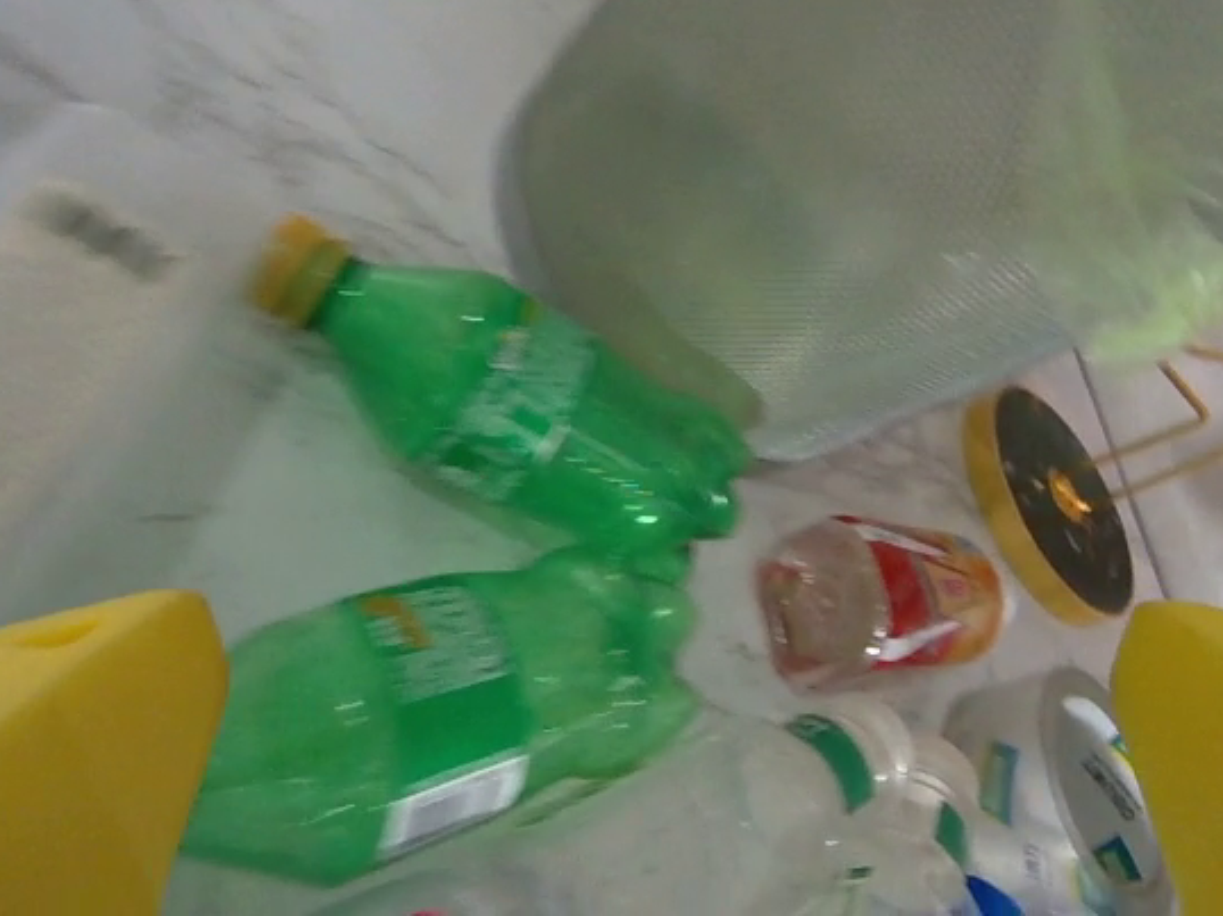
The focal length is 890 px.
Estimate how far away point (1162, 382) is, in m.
0.754
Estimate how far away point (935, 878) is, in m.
0.287
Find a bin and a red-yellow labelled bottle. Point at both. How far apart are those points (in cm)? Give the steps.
Bin: pixel (958, 121), depth ≈ 23.2 cm
Red-yellow labelled bottle: pixel (878, 598), depth ≈ 31.4 cm
Gap in the image plane ≈ 14.6 cm
Depth gap = 31.4 − 23.2 = 8.2 cm
Straight-line distance = √(gap in the image plane² + depth gap²) = √(14.6² + 8.2²) = 16.7 cm
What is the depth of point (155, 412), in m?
0.234
